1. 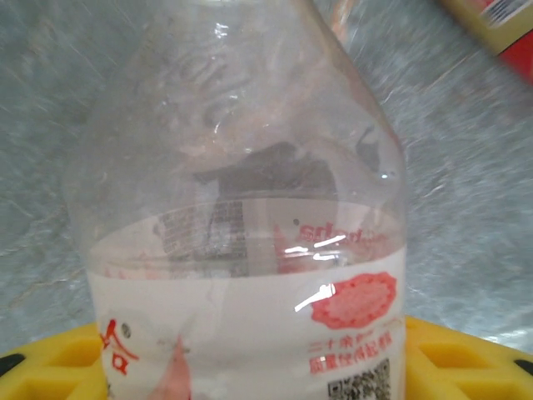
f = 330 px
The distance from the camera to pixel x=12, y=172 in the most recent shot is 0.154 m.
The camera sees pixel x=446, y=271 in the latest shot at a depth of 0.144 m.
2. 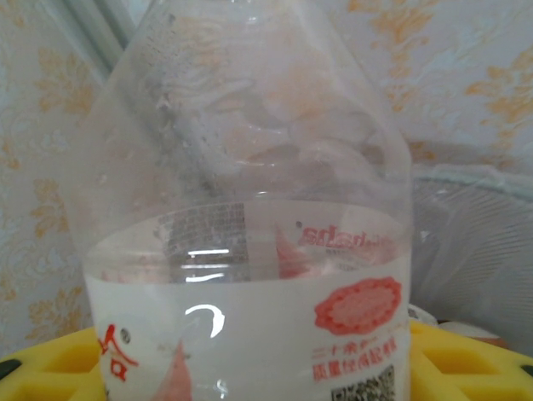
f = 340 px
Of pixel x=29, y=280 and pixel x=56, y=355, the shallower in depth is pixel x=56, y=355.
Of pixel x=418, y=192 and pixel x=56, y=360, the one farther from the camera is pixel x=418, y=192.
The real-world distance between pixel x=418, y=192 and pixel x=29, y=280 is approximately 0.279 m.
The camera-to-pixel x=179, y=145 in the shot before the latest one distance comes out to 0.146 m.
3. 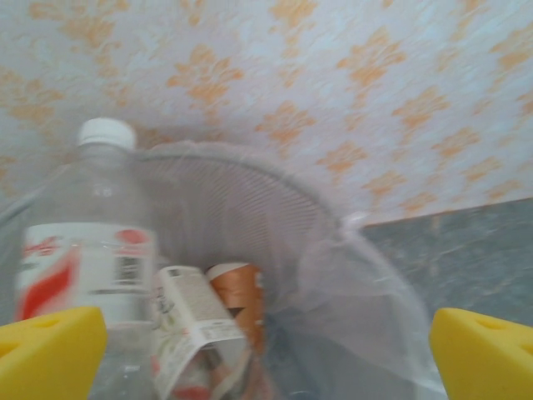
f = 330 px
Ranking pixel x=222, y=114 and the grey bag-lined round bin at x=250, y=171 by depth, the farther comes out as pixel x=222, y=114.
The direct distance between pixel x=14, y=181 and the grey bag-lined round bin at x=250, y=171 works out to 0.256 m.
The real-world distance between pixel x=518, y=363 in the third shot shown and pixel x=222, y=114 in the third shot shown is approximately 0.274 m.
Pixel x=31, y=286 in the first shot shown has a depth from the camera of 0.157 m.
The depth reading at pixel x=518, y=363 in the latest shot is 0.063 m.
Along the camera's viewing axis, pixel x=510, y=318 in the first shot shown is 0.143 m out.
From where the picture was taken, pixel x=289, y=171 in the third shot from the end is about 0.144 m away.
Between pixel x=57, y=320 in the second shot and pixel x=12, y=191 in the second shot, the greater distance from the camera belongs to pixel x=57, y=320 in the second shot.
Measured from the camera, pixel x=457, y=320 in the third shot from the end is 0.145 m away.
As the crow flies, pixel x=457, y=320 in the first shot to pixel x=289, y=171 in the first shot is 0.100 m.
